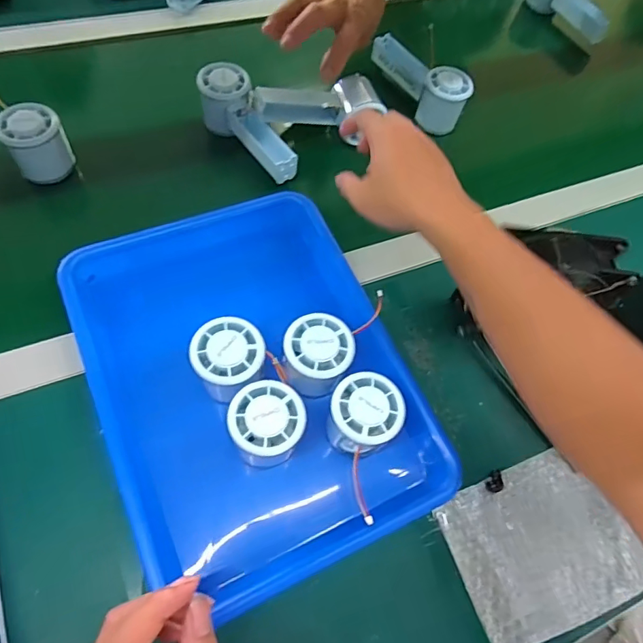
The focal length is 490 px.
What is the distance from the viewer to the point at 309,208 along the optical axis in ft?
1.635

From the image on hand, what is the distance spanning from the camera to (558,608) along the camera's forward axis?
1.259ft

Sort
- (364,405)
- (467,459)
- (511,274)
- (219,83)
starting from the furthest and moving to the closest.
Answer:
(219,83), (467,459), (364,405), (511,274)

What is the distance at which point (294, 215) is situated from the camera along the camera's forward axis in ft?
1.641

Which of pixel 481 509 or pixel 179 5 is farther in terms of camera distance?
pixel 179 5

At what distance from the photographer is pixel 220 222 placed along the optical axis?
49.7 cm

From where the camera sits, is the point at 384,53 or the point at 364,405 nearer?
the point at 364,405

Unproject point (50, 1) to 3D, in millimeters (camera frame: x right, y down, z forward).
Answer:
(-367, -433, 667)

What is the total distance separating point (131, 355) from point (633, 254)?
0.857 meters

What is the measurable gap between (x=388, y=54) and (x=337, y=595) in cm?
63.1

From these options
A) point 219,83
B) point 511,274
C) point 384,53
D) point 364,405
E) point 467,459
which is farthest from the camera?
point 384,53

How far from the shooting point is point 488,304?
0.358 metres

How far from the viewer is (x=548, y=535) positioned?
410 millimetres

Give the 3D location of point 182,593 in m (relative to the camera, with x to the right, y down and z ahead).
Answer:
(-0.076, 0.149, 0.269)

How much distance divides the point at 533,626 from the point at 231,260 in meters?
0.408

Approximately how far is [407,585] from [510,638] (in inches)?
3.32

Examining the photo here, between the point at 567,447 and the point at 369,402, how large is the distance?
0.141 metres

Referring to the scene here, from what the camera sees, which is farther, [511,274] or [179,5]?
[179,5]

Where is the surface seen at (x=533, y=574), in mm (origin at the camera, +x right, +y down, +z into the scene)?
(171, 204, 394)

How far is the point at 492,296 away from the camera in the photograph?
13.92 inches

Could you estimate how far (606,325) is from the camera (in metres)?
0.318

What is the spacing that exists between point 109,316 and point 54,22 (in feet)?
1.662

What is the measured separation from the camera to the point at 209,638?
271 millimetres
